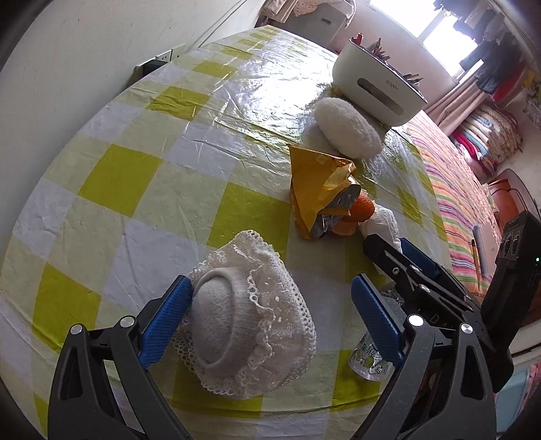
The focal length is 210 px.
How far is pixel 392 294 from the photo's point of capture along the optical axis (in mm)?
160

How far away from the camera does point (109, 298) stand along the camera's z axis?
0.092 m

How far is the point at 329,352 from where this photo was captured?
0.129 meters

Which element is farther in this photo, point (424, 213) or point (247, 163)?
point (424, 213)

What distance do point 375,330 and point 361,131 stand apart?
0.211m

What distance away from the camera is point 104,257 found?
0.101m

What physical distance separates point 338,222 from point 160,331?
0.142 meters

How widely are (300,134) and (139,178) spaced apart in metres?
0.179

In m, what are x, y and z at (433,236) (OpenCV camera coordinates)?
(0.269, 0.023, 0.267)

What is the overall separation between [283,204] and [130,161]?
0.134 metres

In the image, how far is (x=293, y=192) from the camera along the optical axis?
17.3 cm

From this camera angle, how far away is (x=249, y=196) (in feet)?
0.537

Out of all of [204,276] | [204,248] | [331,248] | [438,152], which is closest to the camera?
[204,276]

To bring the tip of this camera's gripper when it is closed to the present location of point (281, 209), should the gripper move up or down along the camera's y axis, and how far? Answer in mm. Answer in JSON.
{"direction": "up", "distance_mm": 45}

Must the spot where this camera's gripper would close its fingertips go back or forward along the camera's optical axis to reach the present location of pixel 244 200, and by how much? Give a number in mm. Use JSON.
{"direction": "forward", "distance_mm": 29}

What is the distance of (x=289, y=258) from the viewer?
153 millimetres

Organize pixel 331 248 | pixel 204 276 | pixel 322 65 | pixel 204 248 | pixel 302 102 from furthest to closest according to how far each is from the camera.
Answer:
1. pixel 322 65
2. pixel 302 102
3. pixel 331 248
4. pixel 204 248
5. pixel 204 276

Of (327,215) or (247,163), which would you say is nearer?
(327,215)

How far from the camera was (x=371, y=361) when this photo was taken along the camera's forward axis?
0.121 meters

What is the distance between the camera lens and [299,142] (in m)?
0.220

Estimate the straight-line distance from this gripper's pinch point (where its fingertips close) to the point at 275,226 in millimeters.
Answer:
43

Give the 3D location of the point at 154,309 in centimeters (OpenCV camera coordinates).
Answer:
(-5.1, 3.8, 7.5)

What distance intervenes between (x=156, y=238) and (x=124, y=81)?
52.1 cm

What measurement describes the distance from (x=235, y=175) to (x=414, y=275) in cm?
15.5

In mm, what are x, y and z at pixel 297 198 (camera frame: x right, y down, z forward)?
(21, -19, 166)

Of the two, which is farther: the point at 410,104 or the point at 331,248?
the point at 410,104

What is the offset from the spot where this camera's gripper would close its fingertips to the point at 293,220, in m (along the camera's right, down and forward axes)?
(0.018, -0.036, 0.039)
